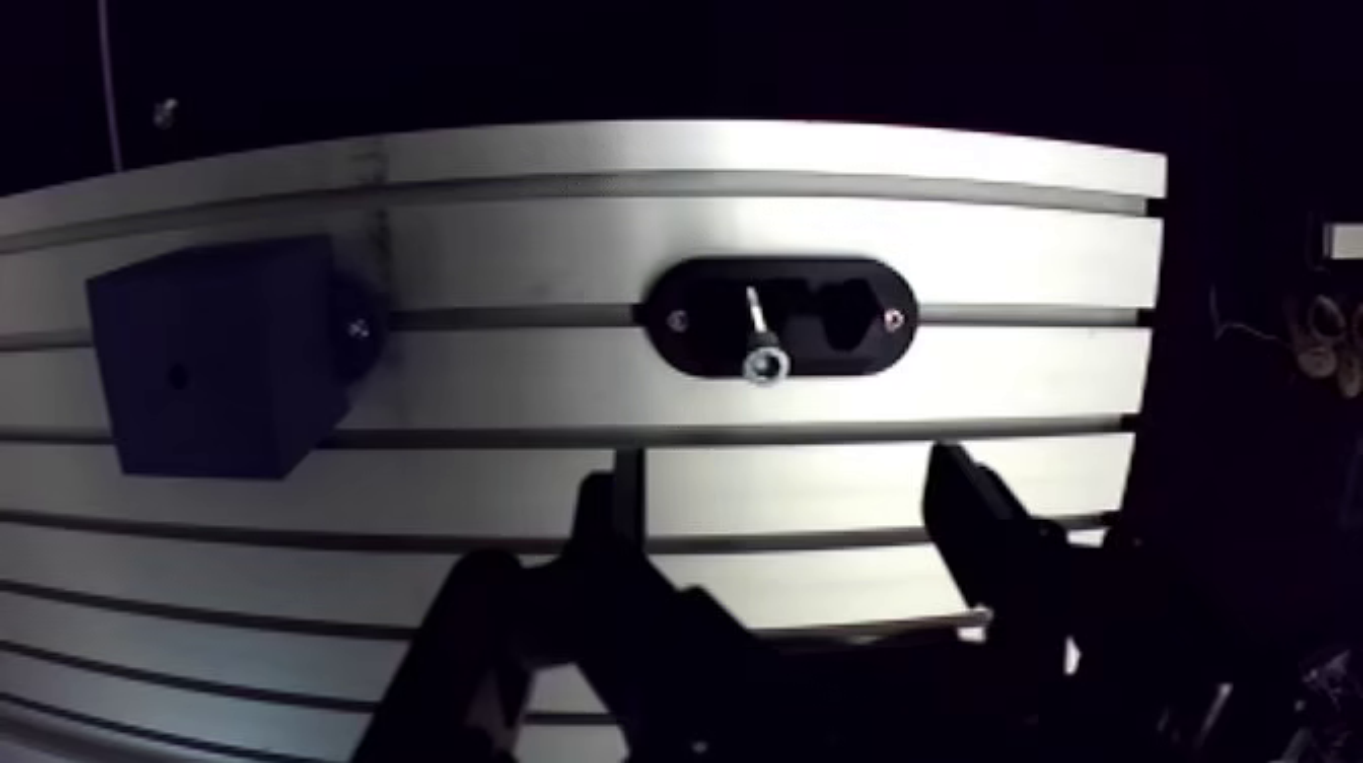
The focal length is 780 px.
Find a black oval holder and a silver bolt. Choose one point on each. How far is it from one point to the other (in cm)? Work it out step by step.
Black oval holder: at (810, 360), depth: about 29.1 cm
Silver bolt: at (765, 366), depth: about 25.1 cm
Offset across the image: about 2.3 cm
Depth offset = 29.1 - 25.1 = 4.0 cm
Total distance = sqrt(offset across the image^2 + depth offset^2) = sqrt(2.3^2 + 4.0^2) = 4.6 cm
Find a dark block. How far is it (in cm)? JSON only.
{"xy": [216, 380], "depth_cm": 23.2}
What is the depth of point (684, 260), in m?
0.291
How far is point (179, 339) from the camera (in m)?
0.227
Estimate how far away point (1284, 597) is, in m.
1.488
